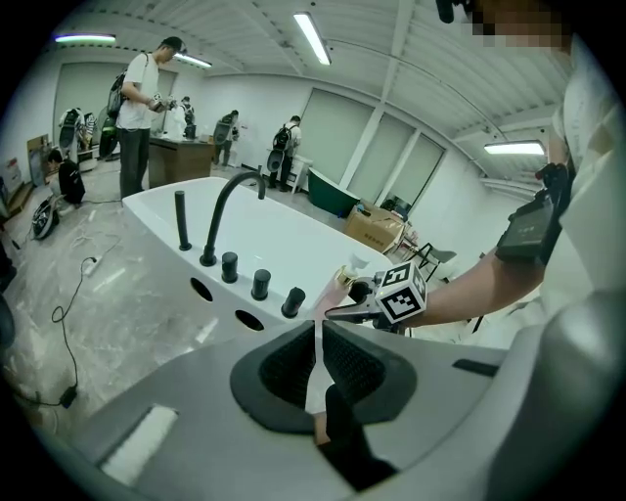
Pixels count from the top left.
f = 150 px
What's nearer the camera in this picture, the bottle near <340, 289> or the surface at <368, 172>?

The bottle near <340, 289>.

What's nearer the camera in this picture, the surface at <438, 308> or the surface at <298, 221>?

The surface at <438, 308>.

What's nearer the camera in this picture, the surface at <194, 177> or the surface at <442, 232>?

The surface at <194, 177>.

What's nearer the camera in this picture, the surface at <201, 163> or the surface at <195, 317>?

The surface at <195, 317>.

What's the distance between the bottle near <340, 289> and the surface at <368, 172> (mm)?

Approximately 3802 mm.

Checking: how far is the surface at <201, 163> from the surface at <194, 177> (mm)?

Approximately 179 mm.

